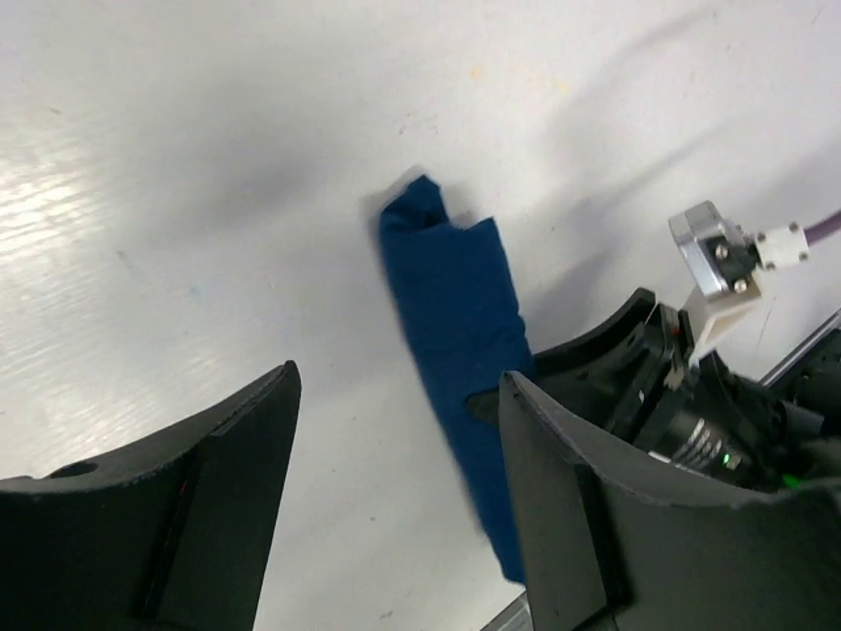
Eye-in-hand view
Lateral offset direction of the blue cloth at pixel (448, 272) relative to the TCP: left or right?
right
What distance along the pointing axis separates the jaws from the blue cloth? (in centimeters) Just the number.
12.7
